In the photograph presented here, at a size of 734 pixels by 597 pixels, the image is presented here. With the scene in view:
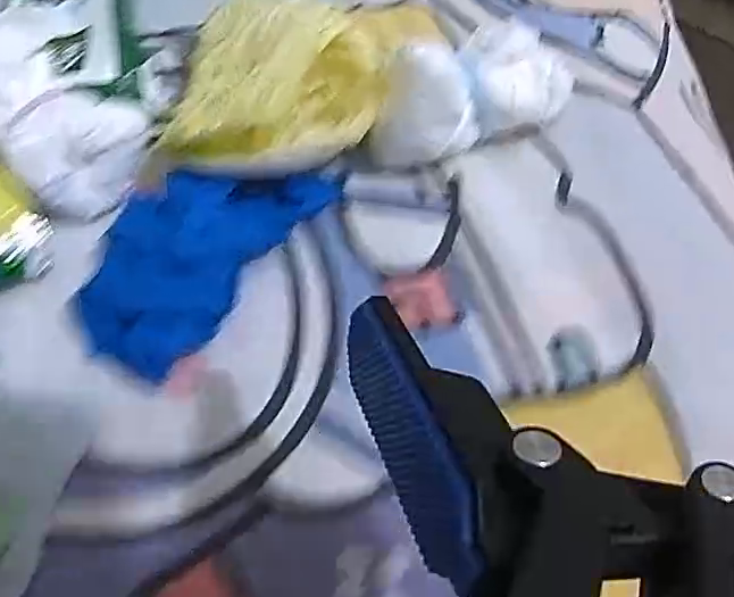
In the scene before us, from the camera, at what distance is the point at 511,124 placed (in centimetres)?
23.1

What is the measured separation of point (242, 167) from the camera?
20.6cm

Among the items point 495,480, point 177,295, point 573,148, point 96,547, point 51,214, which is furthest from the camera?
point 573,148

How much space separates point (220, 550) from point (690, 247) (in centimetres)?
17.2

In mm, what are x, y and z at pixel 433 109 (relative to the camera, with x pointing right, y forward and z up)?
(22, 215, 58)

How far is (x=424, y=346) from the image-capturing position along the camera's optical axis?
0.202 meters

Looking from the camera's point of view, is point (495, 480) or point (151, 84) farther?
point (151, 84)

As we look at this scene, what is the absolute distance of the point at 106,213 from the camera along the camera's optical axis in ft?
0.737

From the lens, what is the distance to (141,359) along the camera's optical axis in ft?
0.601

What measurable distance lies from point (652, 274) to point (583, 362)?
41 mm

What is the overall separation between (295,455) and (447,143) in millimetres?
108

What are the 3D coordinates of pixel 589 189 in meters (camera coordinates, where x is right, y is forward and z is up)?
(0.078, 0.233, 0.033)

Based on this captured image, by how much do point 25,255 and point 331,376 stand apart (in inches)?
3.94

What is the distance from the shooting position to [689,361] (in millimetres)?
199

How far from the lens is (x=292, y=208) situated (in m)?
0.217

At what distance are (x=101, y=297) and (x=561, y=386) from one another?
13.2 cm

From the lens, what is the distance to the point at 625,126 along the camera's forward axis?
0.823ft

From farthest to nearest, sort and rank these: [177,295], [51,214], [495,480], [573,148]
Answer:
1. [573,148]
2. [51,214]
3. [177,295]
4. [495,480]

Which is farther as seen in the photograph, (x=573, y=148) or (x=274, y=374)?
(x=573, y=148)

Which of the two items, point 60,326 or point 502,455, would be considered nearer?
point 502,455

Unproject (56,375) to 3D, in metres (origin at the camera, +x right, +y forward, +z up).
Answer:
(-0.088, 0.190, -0.025)

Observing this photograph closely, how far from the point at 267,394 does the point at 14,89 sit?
0.415 feet

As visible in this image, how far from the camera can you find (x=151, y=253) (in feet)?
0.614
